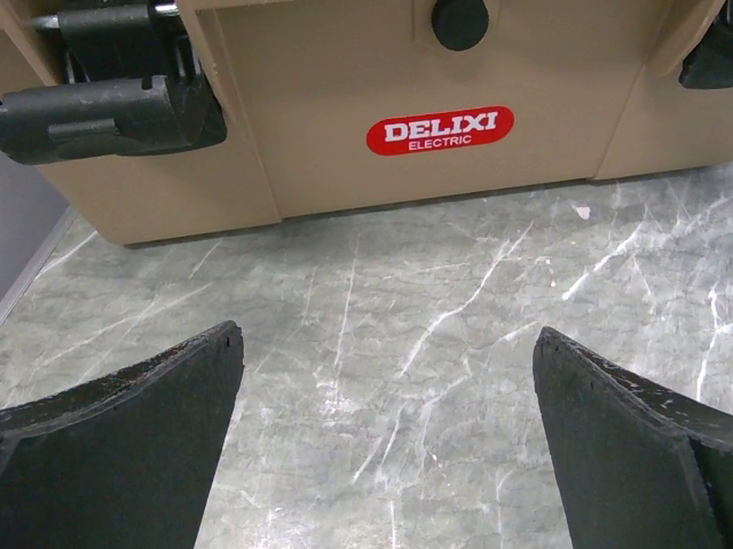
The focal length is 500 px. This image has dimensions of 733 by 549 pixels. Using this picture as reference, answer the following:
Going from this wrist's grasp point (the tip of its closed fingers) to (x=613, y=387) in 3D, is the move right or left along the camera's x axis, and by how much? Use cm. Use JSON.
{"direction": "right", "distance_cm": 4.1}

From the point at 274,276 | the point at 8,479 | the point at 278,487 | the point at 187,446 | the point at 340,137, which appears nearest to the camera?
the point at 8,479

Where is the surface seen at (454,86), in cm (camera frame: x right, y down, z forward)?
(4.2, -9.0, 23.5)

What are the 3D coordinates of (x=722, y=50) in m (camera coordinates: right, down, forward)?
(0.147, -0.093, 0.191)

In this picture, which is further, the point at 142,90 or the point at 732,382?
the point at 732,382

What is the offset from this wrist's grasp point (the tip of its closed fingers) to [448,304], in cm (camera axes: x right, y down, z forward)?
(4.0, -0.1, 12.7)

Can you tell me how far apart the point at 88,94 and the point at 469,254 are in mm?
209

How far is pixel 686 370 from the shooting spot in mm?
242

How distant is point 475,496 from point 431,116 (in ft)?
0.605

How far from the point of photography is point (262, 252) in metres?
0.307

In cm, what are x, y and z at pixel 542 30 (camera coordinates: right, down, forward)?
(7.8, -10.9, 21.3)

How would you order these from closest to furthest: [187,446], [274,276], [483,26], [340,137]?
[187,446] → [483,26] → [340,137] → [274,276]

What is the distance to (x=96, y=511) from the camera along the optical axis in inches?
3.26

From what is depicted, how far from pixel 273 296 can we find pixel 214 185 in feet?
0.225

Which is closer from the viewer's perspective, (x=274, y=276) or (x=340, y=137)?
(x=340, y=137)

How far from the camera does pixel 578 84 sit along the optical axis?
24.2 cm

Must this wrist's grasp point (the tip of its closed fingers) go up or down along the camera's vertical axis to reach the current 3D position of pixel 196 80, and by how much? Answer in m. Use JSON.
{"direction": "up", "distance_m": 0.089}

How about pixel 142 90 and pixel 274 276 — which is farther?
pixel 274 276

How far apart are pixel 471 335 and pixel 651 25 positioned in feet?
0.564

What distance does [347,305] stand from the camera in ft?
0.920

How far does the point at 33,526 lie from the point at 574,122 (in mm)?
278

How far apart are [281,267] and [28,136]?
0.165 meters

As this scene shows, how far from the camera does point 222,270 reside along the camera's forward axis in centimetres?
30.2

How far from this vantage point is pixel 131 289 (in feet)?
0.980

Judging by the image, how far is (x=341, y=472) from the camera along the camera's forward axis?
0.755 ft

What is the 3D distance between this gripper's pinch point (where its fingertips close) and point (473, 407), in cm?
11.4

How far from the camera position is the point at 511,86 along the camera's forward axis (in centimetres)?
23.8
